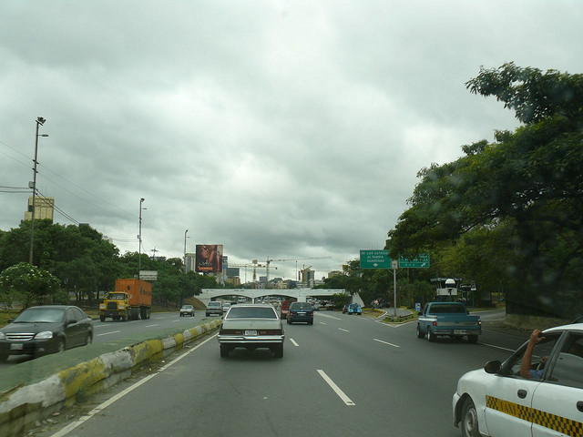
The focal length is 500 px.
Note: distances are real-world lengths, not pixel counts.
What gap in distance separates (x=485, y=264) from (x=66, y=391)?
90.9 feet

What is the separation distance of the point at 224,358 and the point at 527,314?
22365 millimetres

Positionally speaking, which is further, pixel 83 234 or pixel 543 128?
pixel 83 234

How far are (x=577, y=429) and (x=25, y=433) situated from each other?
6.13m

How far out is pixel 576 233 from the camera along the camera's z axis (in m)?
23.3

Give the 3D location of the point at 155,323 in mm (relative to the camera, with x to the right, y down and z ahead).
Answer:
(-9793, 7566, 36312)

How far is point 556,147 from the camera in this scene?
13422 mm

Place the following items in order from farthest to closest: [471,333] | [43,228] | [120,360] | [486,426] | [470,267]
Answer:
[43,228]
[470,267]
[471,333]
[120,360]
[486,426]

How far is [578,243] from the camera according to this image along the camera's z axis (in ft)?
77.0

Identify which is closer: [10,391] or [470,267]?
[10,391]

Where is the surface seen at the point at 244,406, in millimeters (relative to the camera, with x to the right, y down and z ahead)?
(-757, 3035, 8148)

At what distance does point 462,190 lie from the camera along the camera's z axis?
1770 centimetres

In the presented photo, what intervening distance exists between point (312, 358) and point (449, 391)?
5.82 metres

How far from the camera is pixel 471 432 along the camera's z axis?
5.76 meters

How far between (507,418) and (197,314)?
210ft

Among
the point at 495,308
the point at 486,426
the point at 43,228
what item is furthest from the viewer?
the point at 495,308

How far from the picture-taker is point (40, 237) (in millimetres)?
57375

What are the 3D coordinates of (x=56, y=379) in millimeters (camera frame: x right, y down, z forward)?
(-3443, 2351, 7383)

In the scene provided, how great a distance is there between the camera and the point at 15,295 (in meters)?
32.9

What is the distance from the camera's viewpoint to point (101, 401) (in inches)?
326

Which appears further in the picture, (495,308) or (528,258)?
(495,308)

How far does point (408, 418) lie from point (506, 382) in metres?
2.83

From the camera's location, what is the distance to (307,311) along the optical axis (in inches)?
1382
